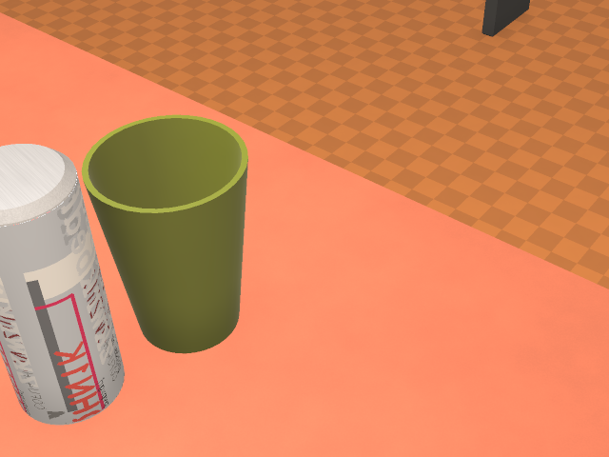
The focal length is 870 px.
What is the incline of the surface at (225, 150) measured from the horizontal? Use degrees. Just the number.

83

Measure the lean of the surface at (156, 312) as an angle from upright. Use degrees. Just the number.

6

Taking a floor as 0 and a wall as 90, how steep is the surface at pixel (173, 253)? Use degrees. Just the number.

84

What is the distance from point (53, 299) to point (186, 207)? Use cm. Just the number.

7

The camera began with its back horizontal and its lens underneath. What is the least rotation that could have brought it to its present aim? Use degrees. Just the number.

49

